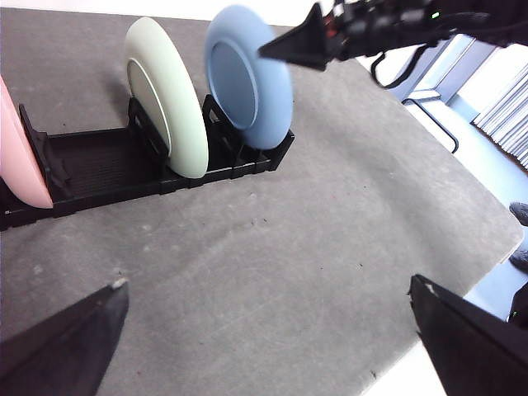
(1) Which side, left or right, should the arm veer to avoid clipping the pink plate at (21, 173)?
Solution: Right.
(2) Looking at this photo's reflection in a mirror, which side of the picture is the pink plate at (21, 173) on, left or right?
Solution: Right.
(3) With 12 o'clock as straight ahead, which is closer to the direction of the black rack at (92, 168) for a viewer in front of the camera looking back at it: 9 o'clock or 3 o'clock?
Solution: 3 o'clock.
